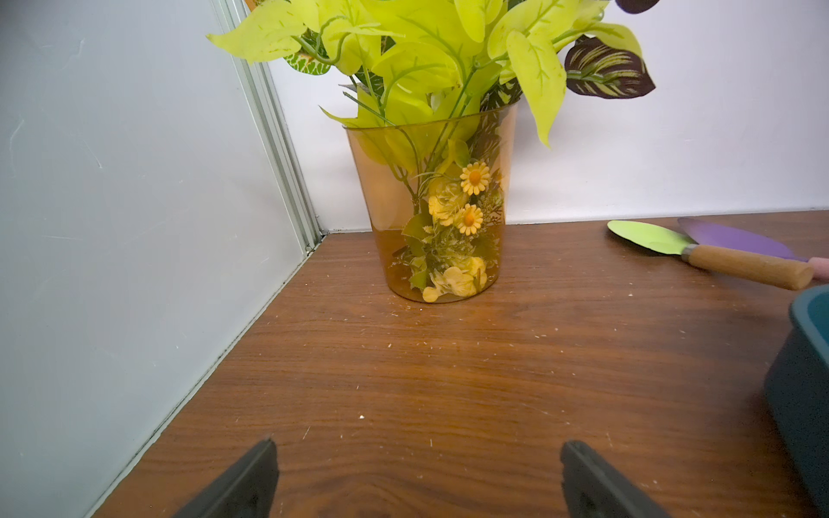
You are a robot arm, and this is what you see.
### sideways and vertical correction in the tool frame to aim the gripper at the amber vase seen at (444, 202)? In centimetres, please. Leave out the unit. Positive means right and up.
(+3, +3)

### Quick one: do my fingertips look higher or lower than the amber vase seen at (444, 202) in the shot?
lower

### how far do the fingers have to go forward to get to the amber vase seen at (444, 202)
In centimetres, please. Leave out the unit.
20

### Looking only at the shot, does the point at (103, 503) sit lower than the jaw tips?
yes

